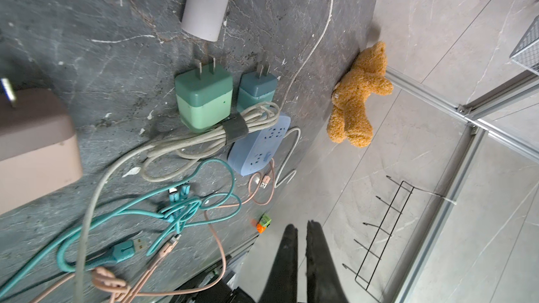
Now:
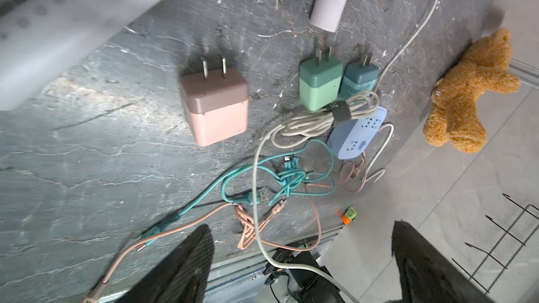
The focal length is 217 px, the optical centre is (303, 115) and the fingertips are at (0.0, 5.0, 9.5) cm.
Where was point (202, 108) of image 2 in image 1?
out of view
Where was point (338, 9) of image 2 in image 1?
[217, 14]
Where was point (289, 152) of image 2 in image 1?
[177, 181]
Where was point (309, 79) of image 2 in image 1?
[188, 97]
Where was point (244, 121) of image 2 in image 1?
[74, 166]
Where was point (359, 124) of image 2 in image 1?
[261, 136]
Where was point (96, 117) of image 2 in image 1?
out of view
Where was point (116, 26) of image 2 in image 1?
out of view
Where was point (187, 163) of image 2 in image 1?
out of view
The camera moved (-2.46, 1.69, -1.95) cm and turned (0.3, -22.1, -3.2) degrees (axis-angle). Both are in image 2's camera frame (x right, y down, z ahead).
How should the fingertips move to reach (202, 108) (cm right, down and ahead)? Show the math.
Same point in image 1: out of view, so can't triangulate
Depth ≈ 14.2 cm
Right of the camera = (x - centre x) · depth / focal length = (202 - 303) · 14.2 / 217 = -6.6 cm
Down from the camera = (y - centre y) · depth / focal length = (108 - 115) · 14.2 / 217 = -0.5 cm
From the fingertips = (right, down, depth) - fingertips = (-6.6, -0.5, 14.2) - (0.0, 5.0, 9.5) = (-6.6, -5.5, 4.7) cm
Between the fingers? no
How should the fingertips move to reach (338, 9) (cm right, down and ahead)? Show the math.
Same point in image 1: (217, 14)
Lens distortion: small
Without the rotation = (217, 14) rotated by (-0.3, 22.1, 3.2) degrees = (310, 20)
Parallax in x = 310 - 338 = -28 px
Pixels from centre = 310 - 303 = 7 px
Depth = (focal length · move right - pixels from centre · move ahead) / parallax = (217 · (-2.46) - 7 · (-1.95)) / (-28) = (-533.82 - (-13.65)) / (-28) = -520.17 / (-28) = 18.6 cm
Right of the camera ≈ 3.0 cm
Down from the camera ≈ -8.5 cm
From the fingertips = (right, down, depth) - fingertips = (3.0, -8.5, 18.6) - (0.0, 5.0, 9.5) = (3.0, -13.5, 9.1) cm
Between the fingers? no
